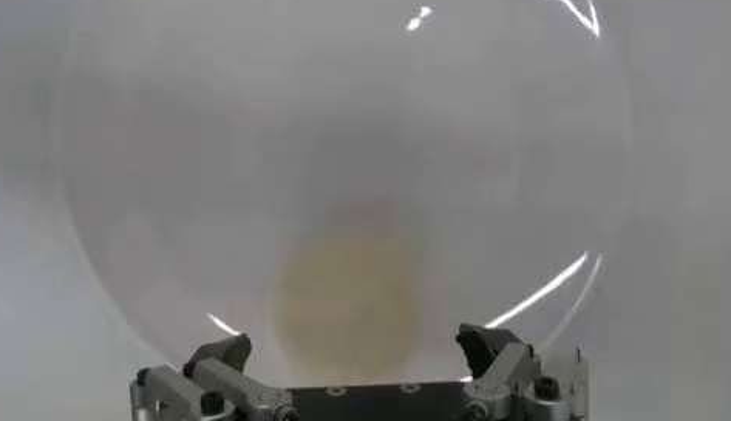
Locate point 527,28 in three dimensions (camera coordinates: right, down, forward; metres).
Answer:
(0.096, -0.108, 0.313)

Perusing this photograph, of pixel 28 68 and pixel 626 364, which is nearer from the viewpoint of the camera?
pixel 28 68

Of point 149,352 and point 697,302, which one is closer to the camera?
point 149,352

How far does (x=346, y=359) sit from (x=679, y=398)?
20.9cm

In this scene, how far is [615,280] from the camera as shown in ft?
1.040

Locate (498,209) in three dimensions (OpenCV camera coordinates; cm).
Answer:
(7.8, 0.0, 30.7)

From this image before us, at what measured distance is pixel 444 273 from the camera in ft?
0.980

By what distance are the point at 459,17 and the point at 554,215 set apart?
130mm

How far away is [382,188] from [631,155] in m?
0.154

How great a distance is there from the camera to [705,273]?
33.2cm

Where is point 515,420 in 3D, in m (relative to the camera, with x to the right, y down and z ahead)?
(0.044, 0.062, 0.151)

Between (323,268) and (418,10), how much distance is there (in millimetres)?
160

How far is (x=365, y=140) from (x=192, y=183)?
101mm

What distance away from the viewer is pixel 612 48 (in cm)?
31.7

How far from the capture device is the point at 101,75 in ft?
0.872

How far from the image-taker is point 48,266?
10.27 inches

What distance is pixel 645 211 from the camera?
32.7cm

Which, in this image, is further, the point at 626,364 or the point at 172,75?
the point at 626,364

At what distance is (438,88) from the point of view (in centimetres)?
30.5

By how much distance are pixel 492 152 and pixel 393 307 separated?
0.108 metres

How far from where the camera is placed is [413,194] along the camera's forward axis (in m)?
0.299
